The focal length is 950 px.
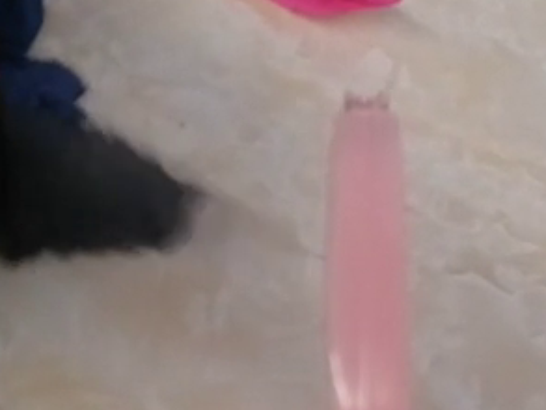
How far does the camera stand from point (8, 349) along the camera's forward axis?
0.935 feet

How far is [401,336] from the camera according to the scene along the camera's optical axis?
0.363 ft

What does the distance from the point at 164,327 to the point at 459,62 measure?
7.36 inches

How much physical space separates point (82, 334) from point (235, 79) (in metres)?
0.123

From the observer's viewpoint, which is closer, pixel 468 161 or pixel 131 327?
pixel 131 327

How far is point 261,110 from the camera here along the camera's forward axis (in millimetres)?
363

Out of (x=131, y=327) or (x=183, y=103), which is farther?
(x=183, y=103)

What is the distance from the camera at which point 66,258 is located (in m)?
0.307

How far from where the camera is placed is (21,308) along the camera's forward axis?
0.963 ft

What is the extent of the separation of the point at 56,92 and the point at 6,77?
0.018 metres

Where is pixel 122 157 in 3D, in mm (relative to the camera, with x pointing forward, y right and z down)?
(326, -52, -16)

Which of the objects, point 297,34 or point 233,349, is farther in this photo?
point 297,34

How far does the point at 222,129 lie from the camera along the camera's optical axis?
35.3 centimetres

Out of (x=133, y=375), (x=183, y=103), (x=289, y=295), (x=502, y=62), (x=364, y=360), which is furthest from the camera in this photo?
(x=502, y=62)

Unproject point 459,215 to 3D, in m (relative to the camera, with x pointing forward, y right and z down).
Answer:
(0.364, 0.072, 0.004)

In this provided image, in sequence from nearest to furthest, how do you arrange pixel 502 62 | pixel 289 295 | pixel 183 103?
pixel 289 295 → pixel 183 103 → pixel 502 62

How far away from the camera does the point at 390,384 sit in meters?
0.109

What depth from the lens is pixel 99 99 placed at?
1.127 ft

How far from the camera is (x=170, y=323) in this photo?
305mm

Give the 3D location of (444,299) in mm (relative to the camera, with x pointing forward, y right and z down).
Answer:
(341, 62, 34)

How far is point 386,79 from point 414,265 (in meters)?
0.087

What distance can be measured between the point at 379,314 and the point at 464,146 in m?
0.283

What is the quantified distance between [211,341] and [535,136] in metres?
0.179
